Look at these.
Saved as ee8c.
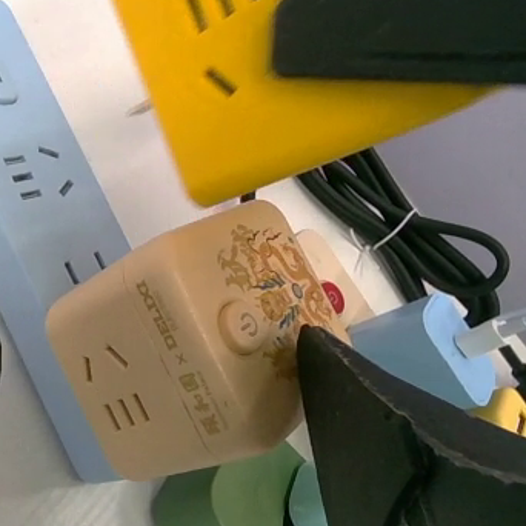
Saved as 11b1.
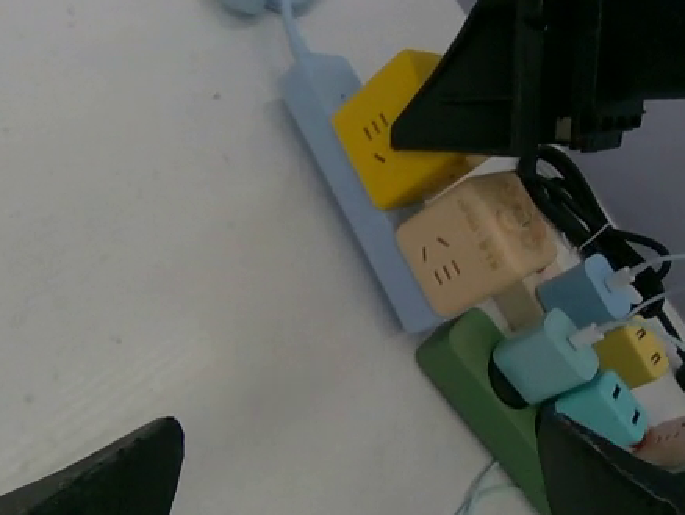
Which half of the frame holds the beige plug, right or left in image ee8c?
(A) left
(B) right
A
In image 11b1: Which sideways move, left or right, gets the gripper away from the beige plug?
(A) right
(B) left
B
